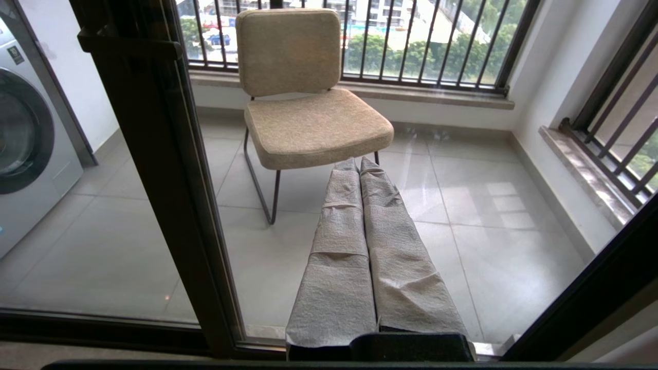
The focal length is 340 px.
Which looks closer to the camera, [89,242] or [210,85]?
[89,242]

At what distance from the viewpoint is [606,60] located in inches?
62.96

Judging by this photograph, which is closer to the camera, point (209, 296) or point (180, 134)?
point (180, 134)

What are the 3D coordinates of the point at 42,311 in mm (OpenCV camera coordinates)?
(-991, 397, 1145)

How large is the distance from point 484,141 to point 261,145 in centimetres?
150.3

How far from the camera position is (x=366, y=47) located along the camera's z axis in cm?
200.5

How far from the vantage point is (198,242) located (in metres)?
0.707

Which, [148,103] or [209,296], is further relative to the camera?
[209,296]

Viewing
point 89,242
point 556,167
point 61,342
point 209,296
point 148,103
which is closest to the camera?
point 148,103

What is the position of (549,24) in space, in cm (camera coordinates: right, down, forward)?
(116.4, -91.6, 176.9)

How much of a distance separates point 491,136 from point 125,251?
85.02 inches

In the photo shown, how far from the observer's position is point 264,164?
134.9 cm

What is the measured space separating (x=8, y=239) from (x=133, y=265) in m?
0.501

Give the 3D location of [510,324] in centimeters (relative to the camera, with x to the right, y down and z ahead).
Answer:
(67.4, 48.4, 126.4)

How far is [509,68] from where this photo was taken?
6.668ft

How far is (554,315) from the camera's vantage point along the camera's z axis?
0.751 meters

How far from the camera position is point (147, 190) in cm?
60.1

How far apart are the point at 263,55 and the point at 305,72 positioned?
0.756 feet

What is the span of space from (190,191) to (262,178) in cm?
119.8

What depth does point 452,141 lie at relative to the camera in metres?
2.133

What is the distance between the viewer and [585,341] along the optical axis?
754mm

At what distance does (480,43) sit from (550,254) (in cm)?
124.1

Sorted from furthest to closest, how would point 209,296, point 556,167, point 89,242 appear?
point 556,167 > point 89,242 > point 209,296
